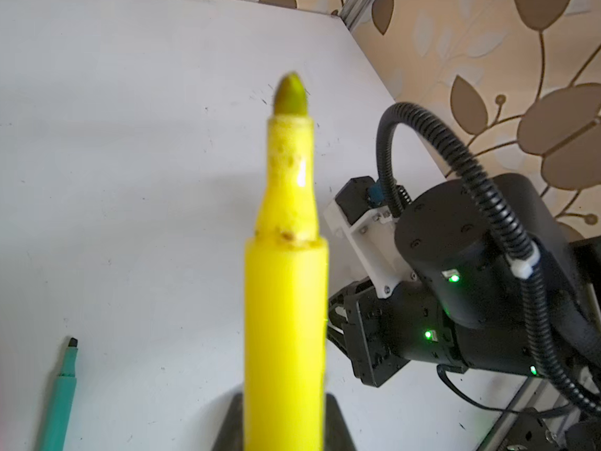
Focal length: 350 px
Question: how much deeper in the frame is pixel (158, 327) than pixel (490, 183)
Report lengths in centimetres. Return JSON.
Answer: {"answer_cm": 16.5}

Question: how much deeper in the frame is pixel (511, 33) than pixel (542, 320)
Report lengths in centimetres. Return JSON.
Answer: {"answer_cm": 44.5}

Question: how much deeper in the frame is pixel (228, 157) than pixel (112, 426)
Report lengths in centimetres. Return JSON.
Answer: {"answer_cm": 16.9}

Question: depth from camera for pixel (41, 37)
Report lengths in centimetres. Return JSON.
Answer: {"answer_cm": 36.5}

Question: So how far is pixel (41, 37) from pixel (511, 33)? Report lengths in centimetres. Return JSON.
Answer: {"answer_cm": 68.8}

